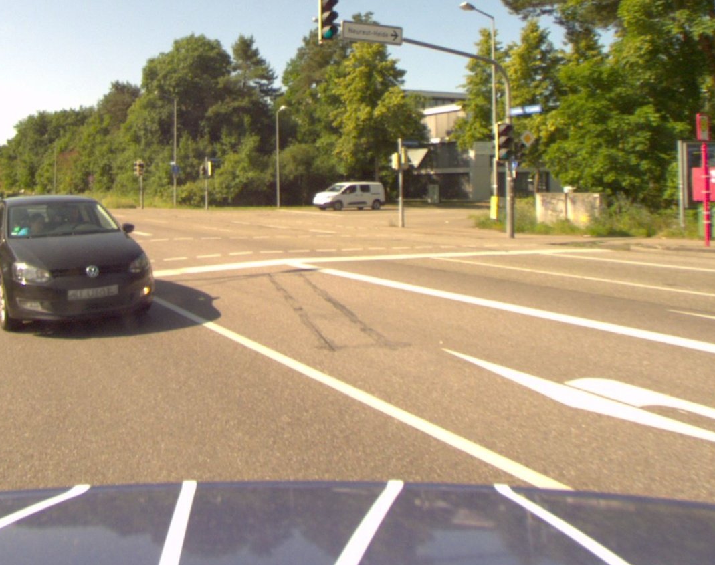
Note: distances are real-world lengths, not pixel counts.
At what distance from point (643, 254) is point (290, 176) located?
34.9m

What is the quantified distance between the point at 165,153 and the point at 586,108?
115 ft

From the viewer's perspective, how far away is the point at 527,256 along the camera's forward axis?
15357 millimetres

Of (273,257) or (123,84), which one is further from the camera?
(123,84)

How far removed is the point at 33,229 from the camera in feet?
22.8

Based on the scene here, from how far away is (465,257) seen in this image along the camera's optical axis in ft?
46.6

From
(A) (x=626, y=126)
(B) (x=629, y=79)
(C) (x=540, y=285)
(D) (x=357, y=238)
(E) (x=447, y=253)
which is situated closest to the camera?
(C) (x=540, y=285)

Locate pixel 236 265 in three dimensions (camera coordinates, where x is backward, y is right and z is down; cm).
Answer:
(-1154, -236, -28)

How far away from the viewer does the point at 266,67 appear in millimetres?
51573

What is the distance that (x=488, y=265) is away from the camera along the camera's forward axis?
13.1 metres

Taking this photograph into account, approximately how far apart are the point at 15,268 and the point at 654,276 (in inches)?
420

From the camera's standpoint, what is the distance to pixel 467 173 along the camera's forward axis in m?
64.2

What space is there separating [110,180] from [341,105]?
1204 inches

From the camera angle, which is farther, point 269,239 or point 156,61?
point 156,61

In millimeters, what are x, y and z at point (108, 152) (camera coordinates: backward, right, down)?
(-62404, -27553, -13989)

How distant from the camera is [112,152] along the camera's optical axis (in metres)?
62.9

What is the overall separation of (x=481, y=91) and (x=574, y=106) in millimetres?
28229

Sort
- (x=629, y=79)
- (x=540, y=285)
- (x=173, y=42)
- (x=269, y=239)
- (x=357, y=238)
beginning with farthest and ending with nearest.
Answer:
(x=173, y=42) → (x=629, y=79) → (x=357, y=238) → (x=269, y=239) → (x=540, y=285)

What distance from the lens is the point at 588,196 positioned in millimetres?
22749

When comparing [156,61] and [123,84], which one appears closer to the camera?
[156,61]

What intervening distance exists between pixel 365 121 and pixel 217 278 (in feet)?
113

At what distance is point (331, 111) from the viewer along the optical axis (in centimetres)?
4671

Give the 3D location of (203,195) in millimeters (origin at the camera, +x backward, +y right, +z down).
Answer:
(-44257, -11590, -6280)
